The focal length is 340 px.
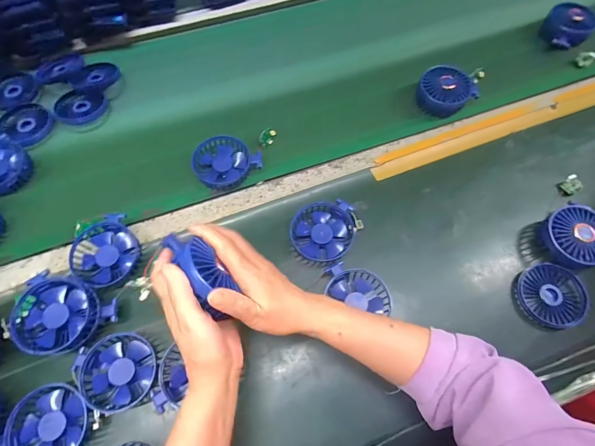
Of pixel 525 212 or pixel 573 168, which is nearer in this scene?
pixel 525 212

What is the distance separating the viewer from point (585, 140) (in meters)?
0.625

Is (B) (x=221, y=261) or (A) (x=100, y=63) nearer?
(B) (x=221, y=261)

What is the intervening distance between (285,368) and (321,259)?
15.3 cm

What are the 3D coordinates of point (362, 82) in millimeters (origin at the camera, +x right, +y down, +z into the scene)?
(118, -254, 620)

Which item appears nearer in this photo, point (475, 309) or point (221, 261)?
point (221, 261)

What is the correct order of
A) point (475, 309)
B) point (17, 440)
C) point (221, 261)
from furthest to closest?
point (475, 309) > point (17, 440) > point (221, 261)

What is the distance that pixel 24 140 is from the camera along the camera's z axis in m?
0.558

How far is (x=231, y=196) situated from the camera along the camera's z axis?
1.750ft

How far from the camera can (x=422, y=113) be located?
0.592 meters

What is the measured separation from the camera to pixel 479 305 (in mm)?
488

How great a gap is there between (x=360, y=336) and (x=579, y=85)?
65.4 centimetres

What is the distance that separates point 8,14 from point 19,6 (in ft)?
0.074

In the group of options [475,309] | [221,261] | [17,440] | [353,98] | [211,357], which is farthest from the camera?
[353,98]

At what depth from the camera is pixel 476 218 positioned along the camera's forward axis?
0.521 metres

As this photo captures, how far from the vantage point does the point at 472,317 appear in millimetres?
489

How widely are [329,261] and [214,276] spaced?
0.637ft

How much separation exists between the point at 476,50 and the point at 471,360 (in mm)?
597

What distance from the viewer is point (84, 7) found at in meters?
0.633

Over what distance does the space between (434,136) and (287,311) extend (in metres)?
0.416

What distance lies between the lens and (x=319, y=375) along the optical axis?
0.431 metres

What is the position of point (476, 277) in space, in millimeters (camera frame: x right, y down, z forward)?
(271, 84, 502)

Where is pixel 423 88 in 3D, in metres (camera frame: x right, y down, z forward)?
(0.218, -0.231, 0.586)
